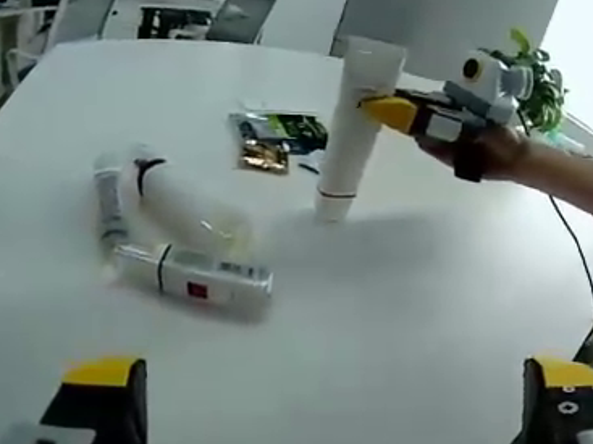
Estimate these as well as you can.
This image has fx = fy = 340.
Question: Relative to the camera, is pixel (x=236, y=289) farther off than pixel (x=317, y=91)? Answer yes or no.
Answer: no

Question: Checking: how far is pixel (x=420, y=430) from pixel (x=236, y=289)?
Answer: 16 centimetres

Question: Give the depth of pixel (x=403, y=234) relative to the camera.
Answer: 37 centimetres

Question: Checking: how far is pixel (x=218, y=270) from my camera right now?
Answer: 24 centimetres

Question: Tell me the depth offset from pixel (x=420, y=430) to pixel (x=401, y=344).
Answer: 6 centimetres

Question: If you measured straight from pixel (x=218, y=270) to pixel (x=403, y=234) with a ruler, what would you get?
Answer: 22 centimetres

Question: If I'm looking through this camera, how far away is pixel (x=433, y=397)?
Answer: 21 centimetres

